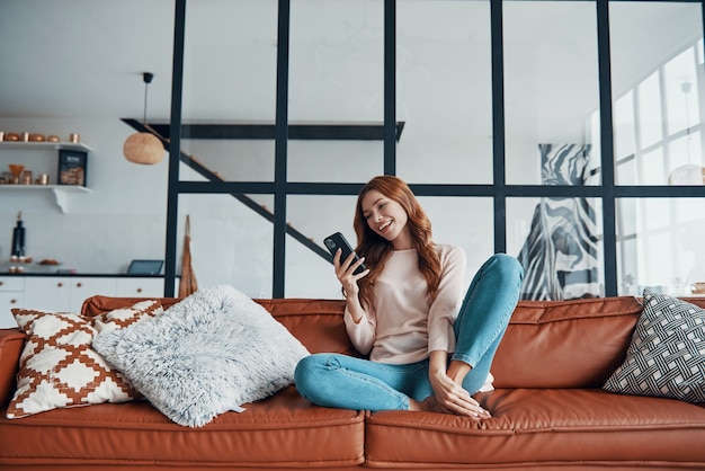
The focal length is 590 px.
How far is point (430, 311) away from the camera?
1.86 m

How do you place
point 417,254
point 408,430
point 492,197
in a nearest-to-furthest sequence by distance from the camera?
point 408,430
point 417,254
point 492,197

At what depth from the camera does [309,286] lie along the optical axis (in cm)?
276

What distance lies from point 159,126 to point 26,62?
4.96 feet

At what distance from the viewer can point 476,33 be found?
2842mm

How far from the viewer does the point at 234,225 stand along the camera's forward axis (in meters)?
2.78

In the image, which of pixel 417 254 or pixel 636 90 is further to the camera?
pixel 636 90

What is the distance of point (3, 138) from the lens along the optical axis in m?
5.74

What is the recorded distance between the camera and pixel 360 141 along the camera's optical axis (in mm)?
2801

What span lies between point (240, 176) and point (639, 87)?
76.9 inches

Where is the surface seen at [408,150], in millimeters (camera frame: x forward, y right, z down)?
(2783, 264, -402)

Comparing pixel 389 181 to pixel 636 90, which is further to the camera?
pixel 636 90

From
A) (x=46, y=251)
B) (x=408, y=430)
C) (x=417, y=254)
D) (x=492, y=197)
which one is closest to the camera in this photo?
(x=408, y=430)

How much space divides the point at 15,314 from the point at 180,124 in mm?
1257

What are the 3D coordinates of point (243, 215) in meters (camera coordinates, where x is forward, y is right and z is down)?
(2.78, -0.51, -0.09)

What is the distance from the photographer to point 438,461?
59.5 inches

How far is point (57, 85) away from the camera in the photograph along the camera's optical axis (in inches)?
202

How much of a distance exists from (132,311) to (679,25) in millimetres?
2815

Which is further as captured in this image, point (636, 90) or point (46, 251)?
point (46, 251)

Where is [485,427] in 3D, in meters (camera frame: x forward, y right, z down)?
(1.51, 0.34, 0.49)

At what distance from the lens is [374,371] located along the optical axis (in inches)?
69.9

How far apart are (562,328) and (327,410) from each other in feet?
3.10

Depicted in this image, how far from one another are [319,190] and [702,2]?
6.84ft
